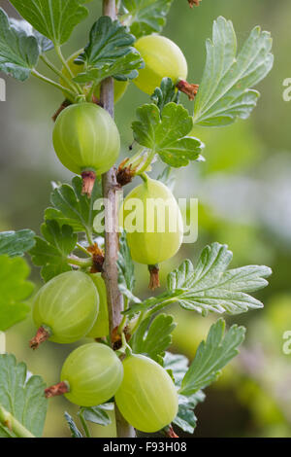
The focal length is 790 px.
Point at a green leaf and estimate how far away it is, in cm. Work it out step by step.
Location: (210, 286)
Edge pixels: (124, 311), (270, 274)
Apparent span = sqrt((270 - 124)^2 + (311 - 274)^2) = 151 px
Physical span ≈ 3.8 cm
Distance from the camera = focal length * physical span / apparent span = 790 * 3.8 / 151 = 19.9 cm
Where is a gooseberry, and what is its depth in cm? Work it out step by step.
Location: (86, 139)
Edge pixels: (74, 105), (99, 174)
Apparent span = sqrt((99 - 74)^2 + (174 - 105)^2) = 73 px
Physical span ≈ 1.8 cm
Distance from the camera = focal length * physical span / apparent span = 790 * 1.8 / 73 = 19.5 cm
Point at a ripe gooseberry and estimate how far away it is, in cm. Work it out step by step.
Location: (151, 223)
Edge pixels: (147, 178), (155, 263)
Apparent span = sqrt((155 - 147)^2 + (263 - 178)^2) = 85 px
Physical span ≈ 2.1 cm
Distance from the camera = focal length * physical span / apparent span = 790 * 2.1 / 85 = 19.5 cm
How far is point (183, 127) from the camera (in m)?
0.193
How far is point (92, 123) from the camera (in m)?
0.188
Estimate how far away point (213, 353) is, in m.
0.213
